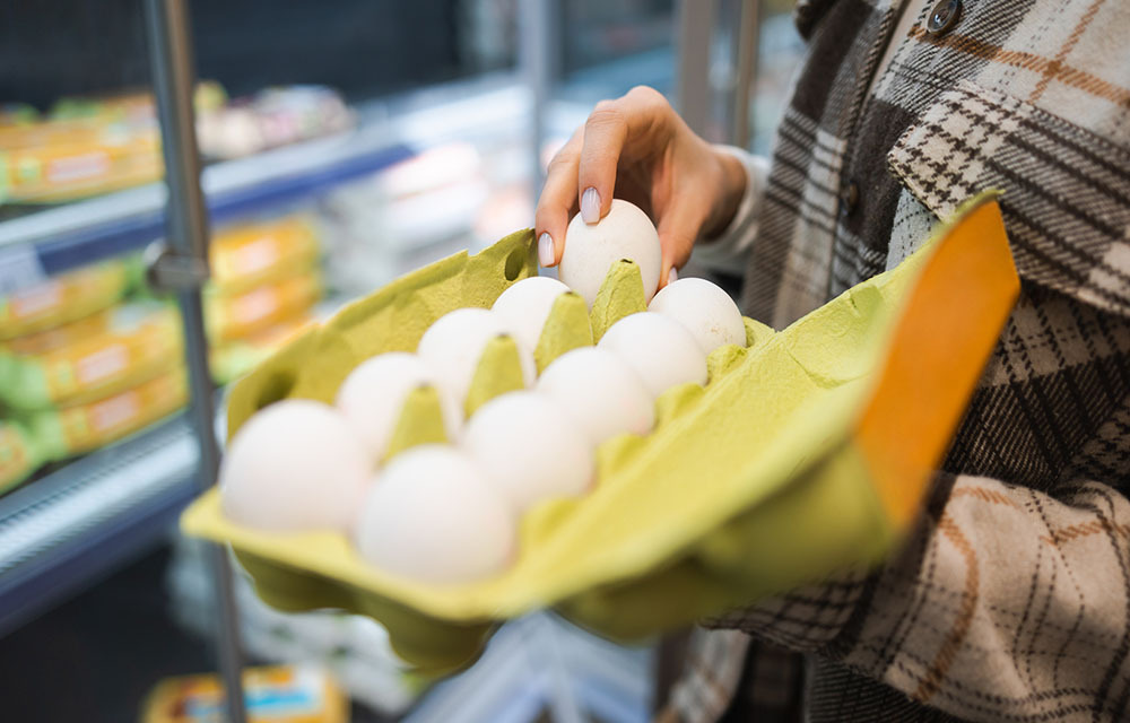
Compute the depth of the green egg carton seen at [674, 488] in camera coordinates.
Roughly 39.4 cm from the viewpoint.
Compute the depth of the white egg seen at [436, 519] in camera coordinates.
Roughly 35.6 cm from the viewpoint.
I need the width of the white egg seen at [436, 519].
It's about 4.7 cm across.
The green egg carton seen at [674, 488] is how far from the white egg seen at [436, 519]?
~8.3 cm
